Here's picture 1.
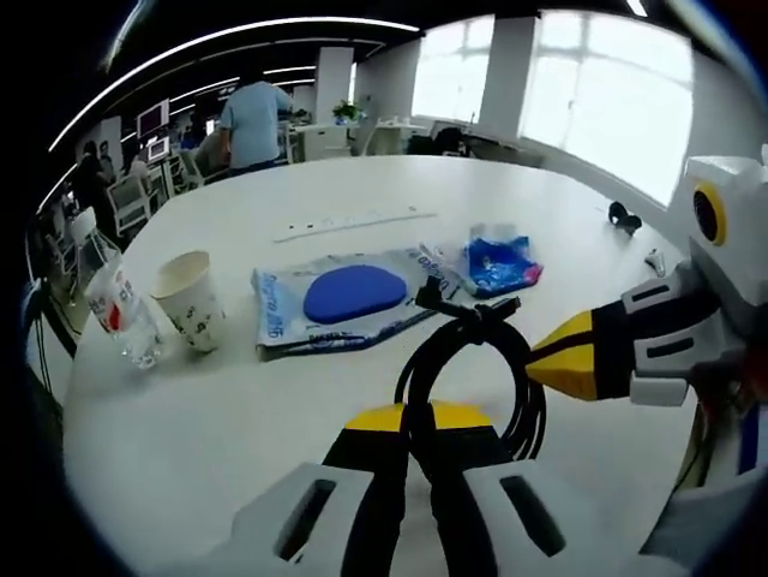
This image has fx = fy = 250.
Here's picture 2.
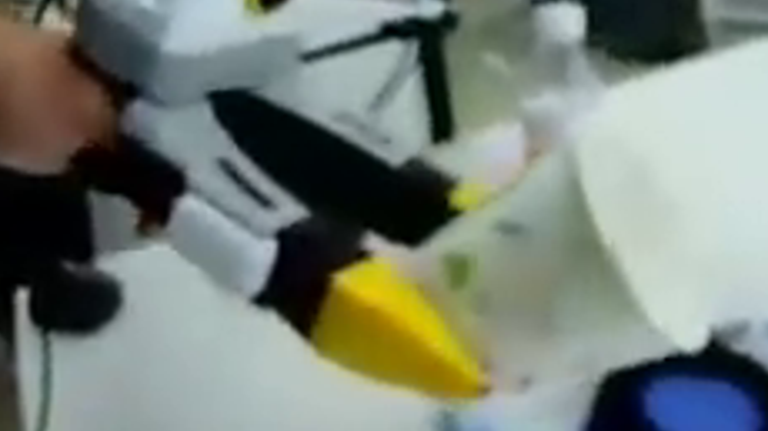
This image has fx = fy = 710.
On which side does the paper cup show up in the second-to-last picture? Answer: Left.
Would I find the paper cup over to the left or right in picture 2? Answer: Right.
